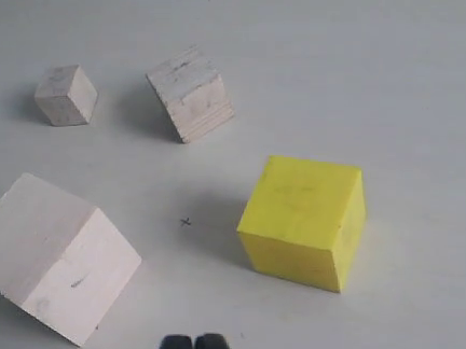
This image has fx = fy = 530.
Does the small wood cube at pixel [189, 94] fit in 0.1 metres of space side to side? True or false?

true

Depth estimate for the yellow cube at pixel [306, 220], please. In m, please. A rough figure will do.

0.31 metres

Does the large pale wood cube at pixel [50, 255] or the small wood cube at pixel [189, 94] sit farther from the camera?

the small wood cube

